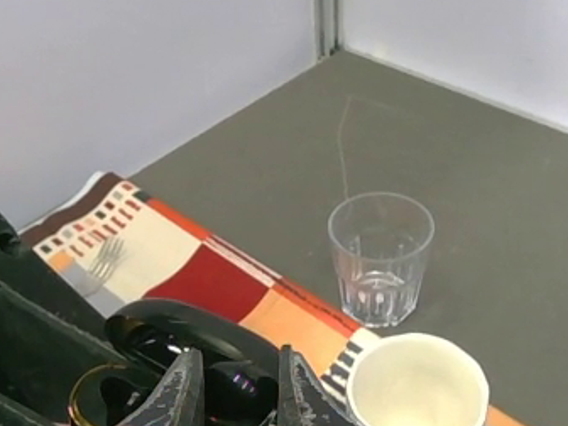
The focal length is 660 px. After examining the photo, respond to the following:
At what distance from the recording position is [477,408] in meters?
0.38

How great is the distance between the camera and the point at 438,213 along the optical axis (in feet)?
2.21

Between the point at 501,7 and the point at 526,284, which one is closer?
the point at 526,284

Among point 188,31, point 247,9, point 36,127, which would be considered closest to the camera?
point 36,127

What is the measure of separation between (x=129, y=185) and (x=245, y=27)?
27.2 cm

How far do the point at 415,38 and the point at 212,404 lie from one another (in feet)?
2.67

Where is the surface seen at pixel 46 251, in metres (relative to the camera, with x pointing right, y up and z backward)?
(-0.242, -0.039, -0.666)

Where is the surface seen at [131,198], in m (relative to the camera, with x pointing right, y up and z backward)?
(-0.164, 0.015, -0.709)

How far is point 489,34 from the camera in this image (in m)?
0.81

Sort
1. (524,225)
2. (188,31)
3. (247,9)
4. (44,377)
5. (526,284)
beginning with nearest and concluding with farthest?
(44,377)
(526,284)
(524,225)
(188,31)
(247,9)

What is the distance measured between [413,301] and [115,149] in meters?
0.40

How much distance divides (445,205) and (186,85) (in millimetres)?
349

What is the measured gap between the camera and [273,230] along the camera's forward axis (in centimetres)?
67.0

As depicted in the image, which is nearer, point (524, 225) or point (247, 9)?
point (524, 225)

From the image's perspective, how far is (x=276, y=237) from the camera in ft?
2.17

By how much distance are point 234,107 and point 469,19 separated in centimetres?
31.0

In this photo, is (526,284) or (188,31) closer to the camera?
(526,284)

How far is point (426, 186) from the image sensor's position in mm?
709

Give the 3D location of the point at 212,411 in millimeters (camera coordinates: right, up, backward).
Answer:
(-16, -45, -145)

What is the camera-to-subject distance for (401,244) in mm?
562

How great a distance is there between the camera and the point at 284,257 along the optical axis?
2.099 feet

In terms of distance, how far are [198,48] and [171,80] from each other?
5.3 cm

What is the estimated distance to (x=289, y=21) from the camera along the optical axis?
91.9cm
